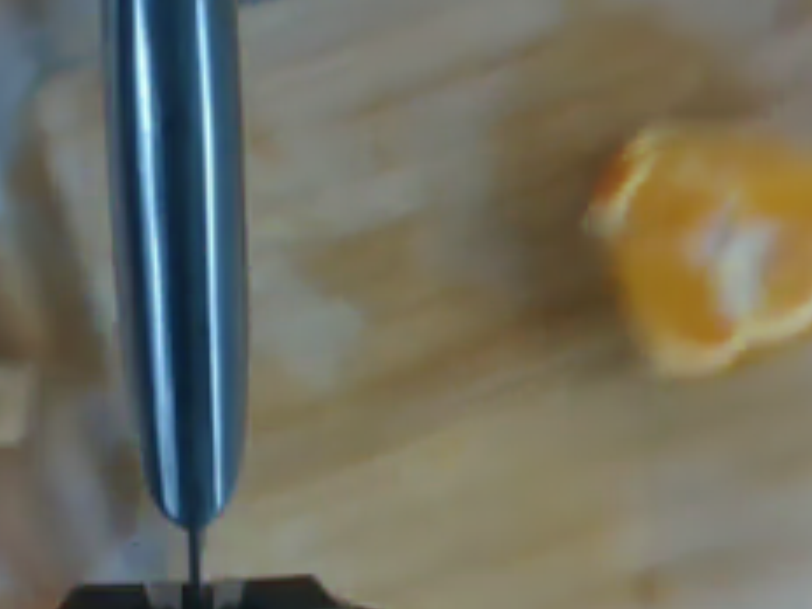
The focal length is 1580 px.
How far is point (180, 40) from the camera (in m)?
0.161
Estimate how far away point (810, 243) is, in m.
0.435
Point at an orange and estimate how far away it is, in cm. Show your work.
Position in the image: (736, 215)
Edge pixels: (733, 127), (733, 362)
Span in the image = 362 - 127 = 235 px
Physical span ≈ 6.6 cm
Distance from the camera = focal length · physical span / span in the image = 1580 · 6.6 / 235 = 44.4 cm
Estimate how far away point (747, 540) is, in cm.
47.6
